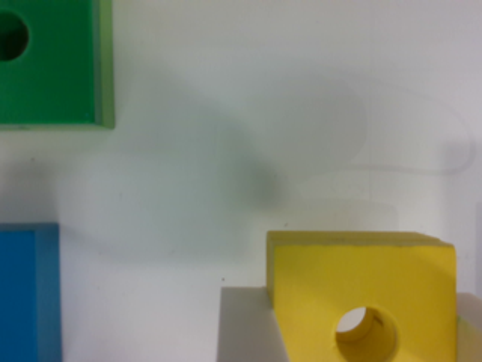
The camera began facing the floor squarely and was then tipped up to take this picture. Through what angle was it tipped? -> 3°
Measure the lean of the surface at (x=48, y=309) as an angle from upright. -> 2°
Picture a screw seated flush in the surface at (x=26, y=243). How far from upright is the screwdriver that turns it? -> 10°
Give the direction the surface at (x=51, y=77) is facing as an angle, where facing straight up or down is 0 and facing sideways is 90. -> 1°
